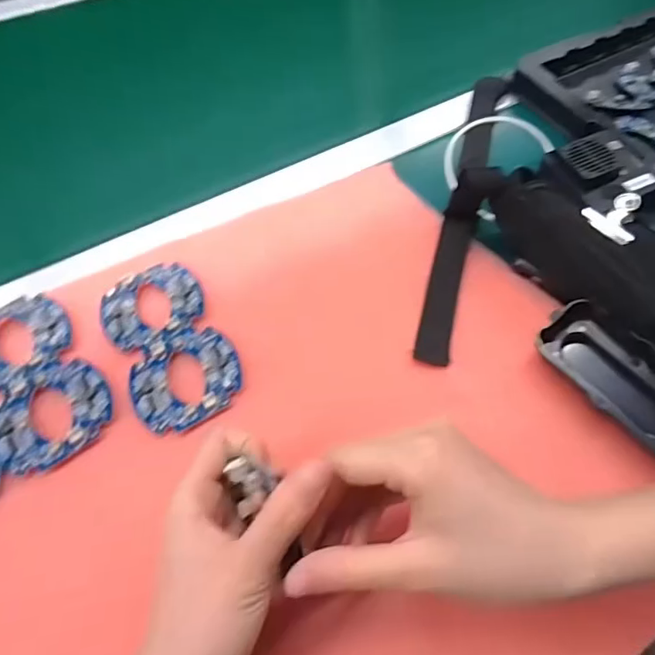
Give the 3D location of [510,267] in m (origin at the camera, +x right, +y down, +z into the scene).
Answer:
(0.140, -0.046, 0.387)

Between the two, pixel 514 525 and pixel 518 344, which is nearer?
pixel 514 525

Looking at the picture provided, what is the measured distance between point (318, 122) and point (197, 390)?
0.871 meters

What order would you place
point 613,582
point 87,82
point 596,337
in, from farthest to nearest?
point 87,82
point 596,337
point 613,582

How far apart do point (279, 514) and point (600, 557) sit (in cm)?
14.1

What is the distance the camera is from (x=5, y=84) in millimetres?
909

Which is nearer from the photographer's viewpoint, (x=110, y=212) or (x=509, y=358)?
(x=509, y=358)

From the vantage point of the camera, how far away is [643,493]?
0.275 m

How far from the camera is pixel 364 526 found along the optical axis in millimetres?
273

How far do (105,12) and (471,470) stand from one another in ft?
3.186

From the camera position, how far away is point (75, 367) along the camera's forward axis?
382 mm

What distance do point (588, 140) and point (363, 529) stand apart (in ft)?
1.135

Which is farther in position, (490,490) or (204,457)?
(204,457)

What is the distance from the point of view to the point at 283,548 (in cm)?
23.7

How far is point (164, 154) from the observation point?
1.051m

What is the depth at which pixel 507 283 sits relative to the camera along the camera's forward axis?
1.240 feet

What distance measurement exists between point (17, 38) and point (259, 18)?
0.381 m

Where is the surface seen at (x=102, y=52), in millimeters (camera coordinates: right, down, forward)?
(-367, -463, 926)

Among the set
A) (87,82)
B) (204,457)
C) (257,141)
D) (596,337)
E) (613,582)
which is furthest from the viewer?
(257,141)

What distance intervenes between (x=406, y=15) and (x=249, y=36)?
1.002ft

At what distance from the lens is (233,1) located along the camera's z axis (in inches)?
37.33

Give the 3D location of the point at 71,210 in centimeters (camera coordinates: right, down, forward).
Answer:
(-46.3, -22.3, 106.8)

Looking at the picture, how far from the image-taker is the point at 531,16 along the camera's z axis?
36.63 inches
